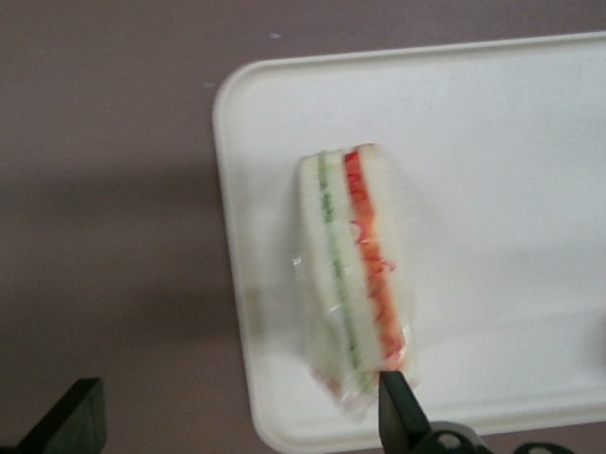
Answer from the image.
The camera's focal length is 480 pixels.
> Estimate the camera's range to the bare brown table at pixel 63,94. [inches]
11.6in
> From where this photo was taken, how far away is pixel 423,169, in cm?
30.8cm
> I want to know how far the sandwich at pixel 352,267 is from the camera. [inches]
9.6in
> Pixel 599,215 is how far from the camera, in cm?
31.8cm
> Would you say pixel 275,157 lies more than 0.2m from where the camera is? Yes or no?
yes
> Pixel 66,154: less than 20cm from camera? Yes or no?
no
